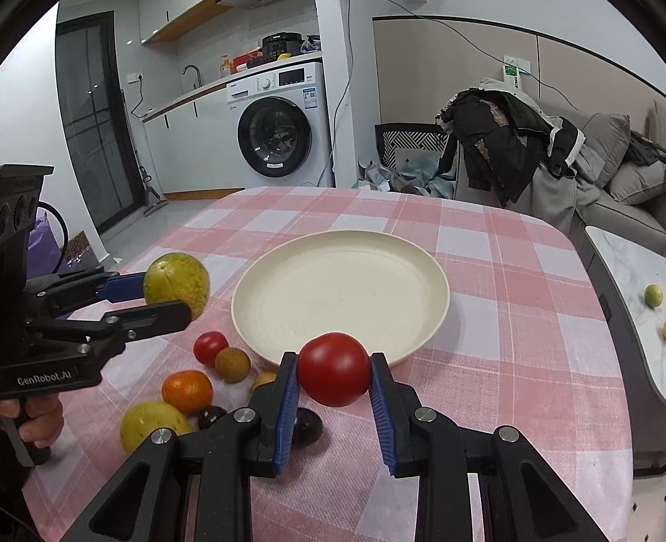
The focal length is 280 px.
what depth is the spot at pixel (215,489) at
4 cm, roughly.

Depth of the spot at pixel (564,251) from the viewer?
Somewhere near 31 cm.

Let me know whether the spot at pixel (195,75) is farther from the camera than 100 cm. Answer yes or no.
yes

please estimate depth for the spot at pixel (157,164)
Its depth is about 230 cm.

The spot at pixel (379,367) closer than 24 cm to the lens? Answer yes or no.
yes

